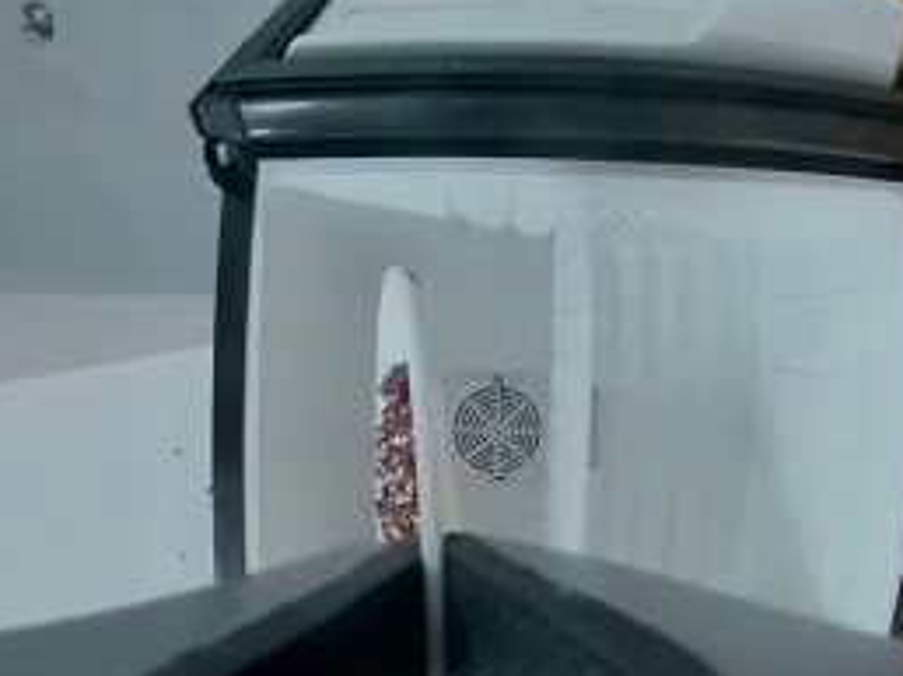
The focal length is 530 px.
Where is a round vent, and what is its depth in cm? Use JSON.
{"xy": [495, 429], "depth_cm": 46.7}
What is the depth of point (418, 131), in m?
0.266
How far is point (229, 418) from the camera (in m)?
0.285
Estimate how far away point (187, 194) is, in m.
3.704
